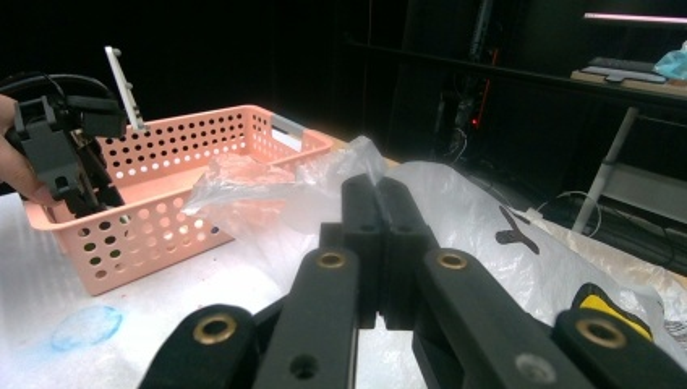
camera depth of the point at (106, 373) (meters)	0.247
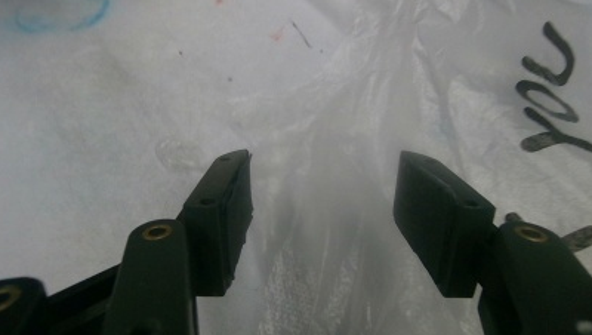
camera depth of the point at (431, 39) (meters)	0.165
